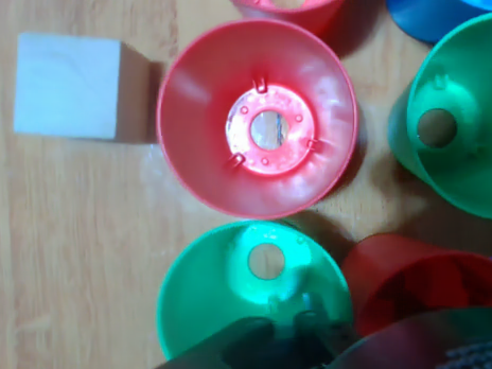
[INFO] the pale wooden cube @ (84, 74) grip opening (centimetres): 5
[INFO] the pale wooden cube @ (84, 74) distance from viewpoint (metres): 0.22
